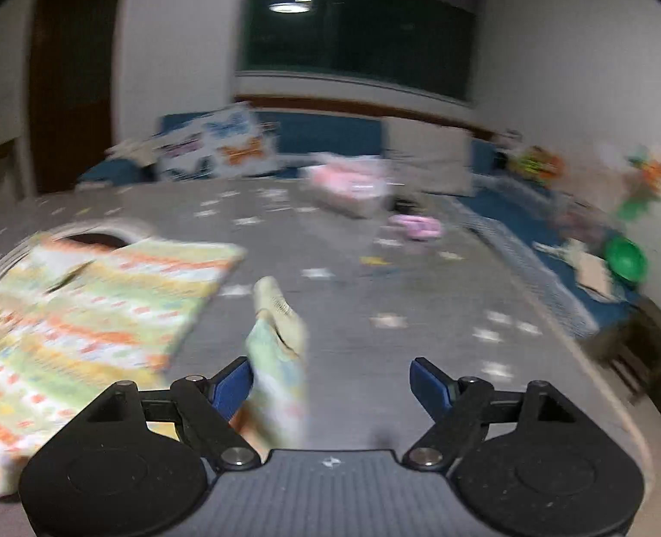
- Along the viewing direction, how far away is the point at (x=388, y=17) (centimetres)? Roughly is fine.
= 209
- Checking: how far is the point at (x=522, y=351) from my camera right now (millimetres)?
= 257
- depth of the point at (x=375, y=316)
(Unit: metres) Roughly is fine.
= 0.28
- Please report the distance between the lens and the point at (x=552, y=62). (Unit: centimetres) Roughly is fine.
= 147
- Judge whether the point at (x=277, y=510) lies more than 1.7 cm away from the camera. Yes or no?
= yes
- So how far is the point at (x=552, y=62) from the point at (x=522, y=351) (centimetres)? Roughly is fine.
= 238
